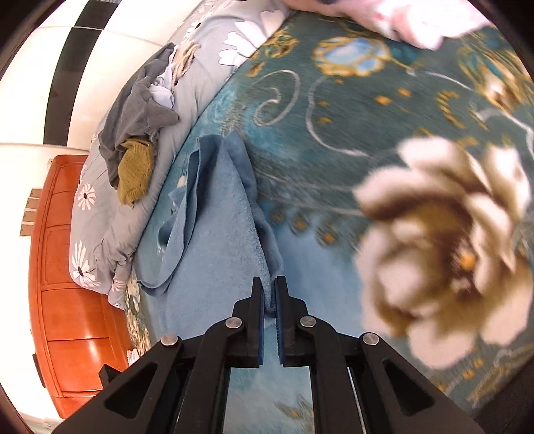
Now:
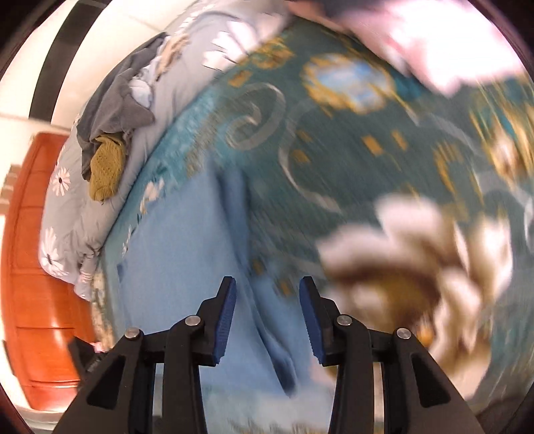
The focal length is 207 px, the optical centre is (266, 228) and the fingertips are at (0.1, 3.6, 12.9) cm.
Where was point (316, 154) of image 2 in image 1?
[336, 115]
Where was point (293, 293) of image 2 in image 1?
[337, 241]
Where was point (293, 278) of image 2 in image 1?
[335, 227]
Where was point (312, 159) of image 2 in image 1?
[334, 120]
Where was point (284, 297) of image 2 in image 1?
[329, 246]
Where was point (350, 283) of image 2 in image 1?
[389, 219]
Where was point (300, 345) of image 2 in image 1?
[348, 291]
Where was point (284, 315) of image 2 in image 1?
[331, 263]
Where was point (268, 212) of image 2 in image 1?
[303, 172]
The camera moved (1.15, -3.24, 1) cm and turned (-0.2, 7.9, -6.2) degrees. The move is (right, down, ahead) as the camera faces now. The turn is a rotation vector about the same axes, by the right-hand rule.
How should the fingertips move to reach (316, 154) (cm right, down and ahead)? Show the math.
Same point in image 1: (336, 115)
Lens distortion: too large to triangulate
Depth ≈ 14.0 cm
Right of the camera ≈ 3.7 cm
Down from the camera ≈ -5.4 cm
Offset = (right, down, depth) − fingertips = (3.7, -5.4, 14.0) − (0.1, 3.6, 12.9) = (3.6, -9.0, 1.1) cm
Between the fingers? no
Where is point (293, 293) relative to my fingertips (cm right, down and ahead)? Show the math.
Same point in image 1: (337, 241)
Lens distortion: small
With the camera's turn undone = (337, 241) rotated by (0.2, -7.9, 6.2) degrees = (305, 246)
Parallax in y = 246 − 293 = -47 px
Pixels from centre = 246 − 228 = 18 px
Depth = (focal length × move down − pixels from centre × move ahead) ÷ parallax = (207 × (-3.24) − 18 × 1) ÷ (-47) = (-670.68 − 18) ÷ (-47) = -688.68 ÷ (-47) = 14.7 cm
Right of the camera ≈ 2.0 cm
Down from the camera ≈ 4.8 cm
Offset = (right, down, depth) − fingertips = (2.0, 4.8, 14.7) − (0.1, 3.6, 12.9) = (1.9, 1.2, 1.8) cm
Between the fingers? maybe
